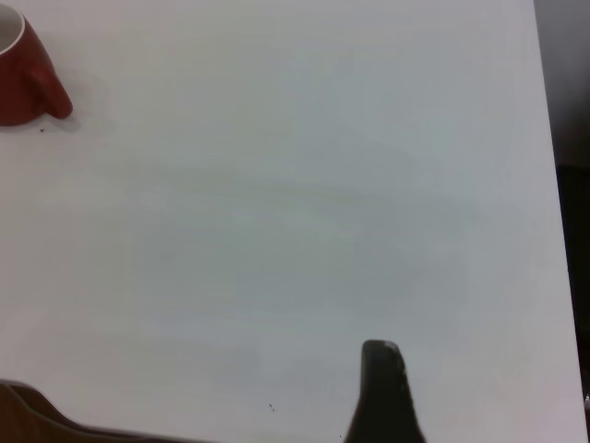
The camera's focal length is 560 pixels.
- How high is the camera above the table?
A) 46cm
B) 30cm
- A
